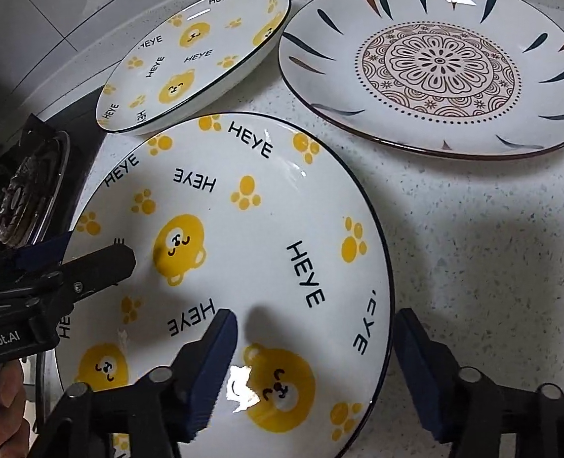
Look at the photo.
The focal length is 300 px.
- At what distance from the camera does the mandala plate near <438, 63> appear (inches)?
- 5.9 in
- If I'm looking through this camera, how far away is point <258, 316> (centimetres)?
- 13.0 cm
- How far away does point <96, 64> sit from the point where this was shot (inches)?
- 13.9 in
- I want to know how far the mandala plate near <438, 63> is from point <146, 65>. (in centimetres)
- 27.1 cm
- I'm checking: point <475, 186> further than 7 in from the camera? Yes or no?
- no
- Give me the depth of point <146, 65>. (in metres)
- 0.261 m
